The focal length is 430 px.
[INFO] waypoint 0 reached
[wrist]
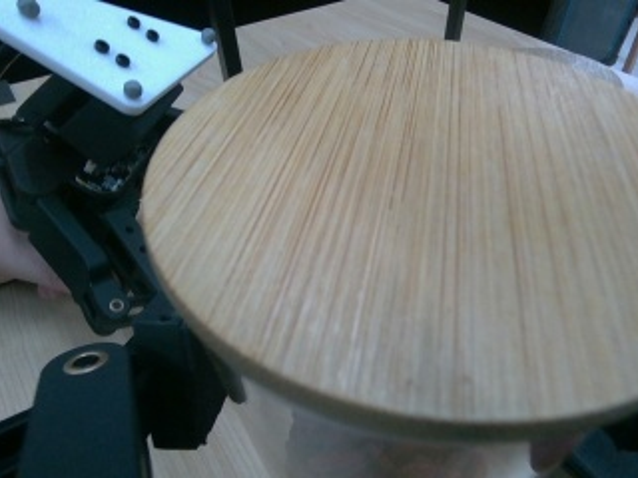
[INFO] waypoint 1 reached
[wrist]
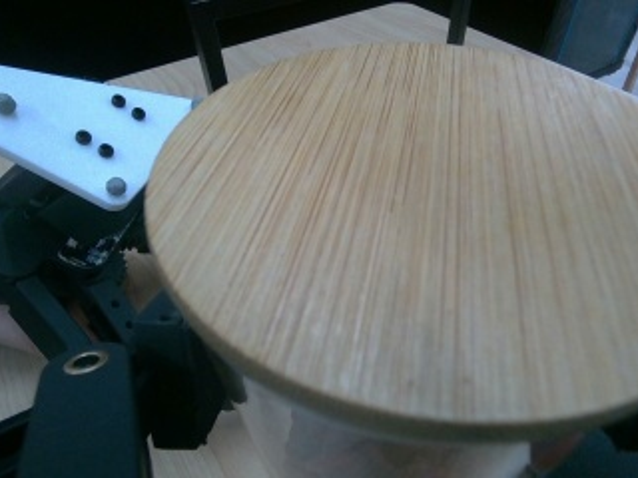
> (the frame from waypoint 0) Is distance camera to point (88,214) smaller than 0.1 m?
no
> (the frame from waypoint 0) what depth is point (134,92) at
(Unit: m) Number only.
0.138
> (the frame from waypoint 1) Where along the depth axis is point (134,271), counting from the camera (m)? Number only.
0.276
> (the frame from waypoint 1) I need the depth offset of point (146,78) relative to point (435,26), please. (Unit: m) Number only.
-0.105
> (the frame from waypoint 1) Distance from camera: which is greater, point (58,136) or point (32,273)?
point (32,273)
